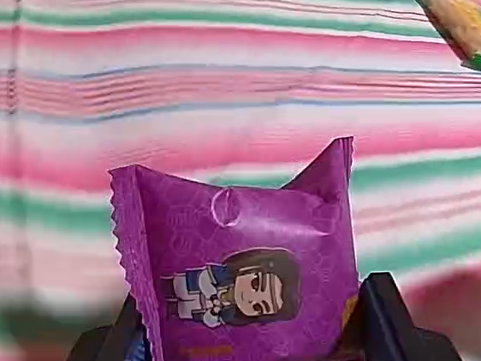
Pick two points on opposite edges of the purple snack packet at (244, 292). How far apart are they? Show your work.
Actual size ≈ 4.4 cm
Edges: (138, 307), (356, 278)
Size in the image = √((356 - 138)² + (307 - 278)²) = 220 px
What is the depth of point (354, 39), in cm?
33.1
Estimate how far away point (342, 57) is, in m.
0.306
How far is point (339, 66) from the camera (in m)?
0.293
